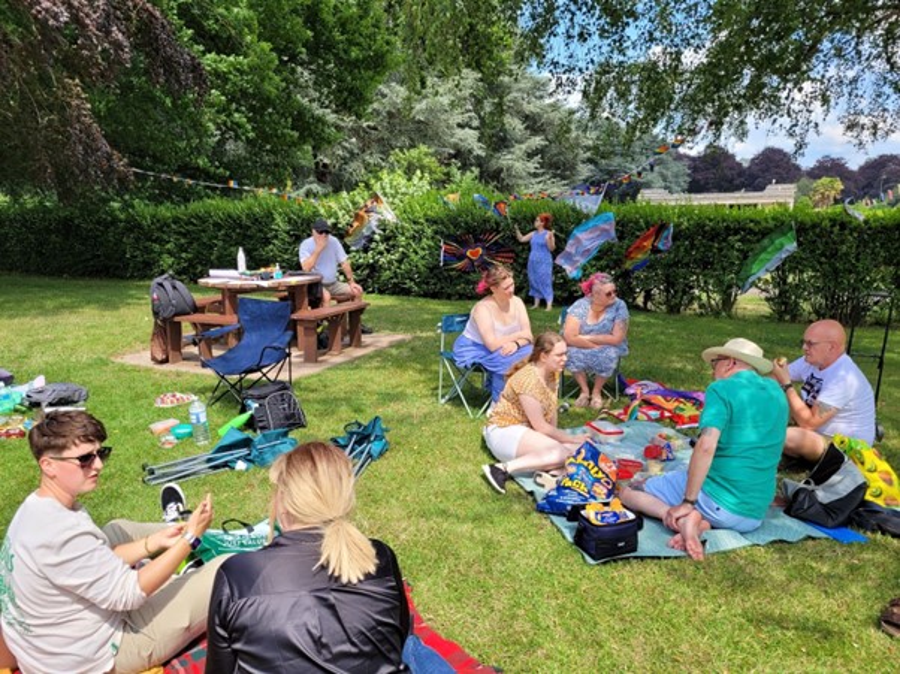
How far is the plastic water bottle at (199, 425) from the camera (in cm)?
511.7
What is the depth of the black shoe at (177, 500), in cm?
370.6
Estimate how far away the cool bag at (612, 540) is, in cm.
338.7
